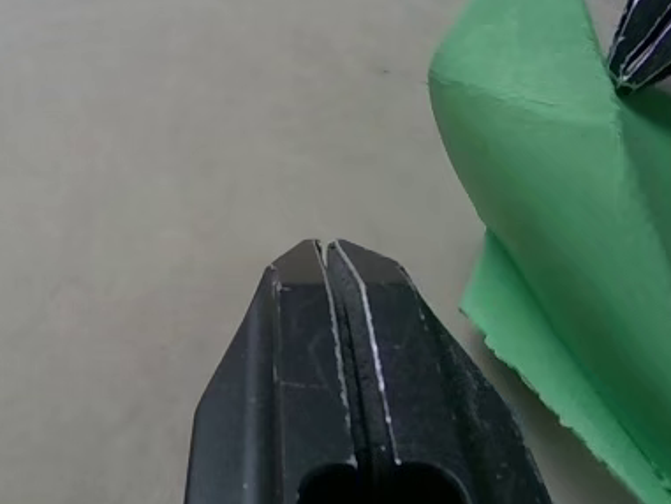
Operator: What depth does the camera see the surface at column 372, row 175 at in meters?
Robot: About 0.131 m.
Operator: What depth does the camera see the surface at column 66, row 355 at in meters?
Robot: About 0.091 m.
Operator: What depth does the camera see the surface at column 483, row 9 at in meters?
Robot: About 0.135 m.
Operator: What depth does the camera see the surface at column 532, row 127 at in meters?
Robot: About 0.110 m.
